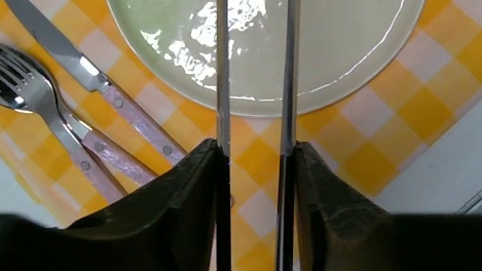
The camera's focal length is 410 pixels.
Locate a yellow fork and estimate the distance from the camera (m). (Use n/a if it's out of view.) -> n/a
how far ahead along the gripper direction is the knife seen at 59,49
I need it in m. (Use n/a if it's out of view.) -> 0.120 m
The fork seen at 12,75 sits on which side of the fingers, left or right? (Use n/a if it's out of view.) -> left
